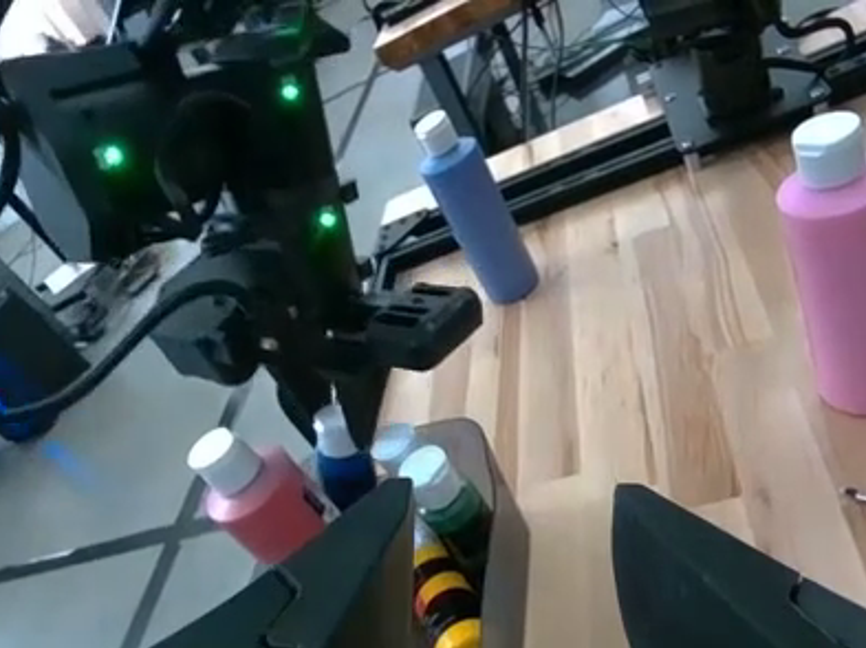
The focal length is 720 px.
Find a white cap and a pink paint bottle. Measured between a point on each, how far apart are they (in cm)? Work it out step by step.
White cap: at (827, 139), depth: about 30.1 cm
Pink paint bottle: at (836, 199), depth: about 30.9 cm
Difference across the image: about 2.4 cm
Depth difference = 30.9 - 30.1 = 0.8 cm
Straight-line distance = sqrt(difference across the image^2 + depth difference^2) = sqrt(2.4^2 + 0.8^2) = 2.5 cm
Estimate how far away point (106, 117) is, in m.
0.259
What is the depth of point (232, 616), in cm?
6.6
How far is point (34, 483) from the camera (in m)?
2.847
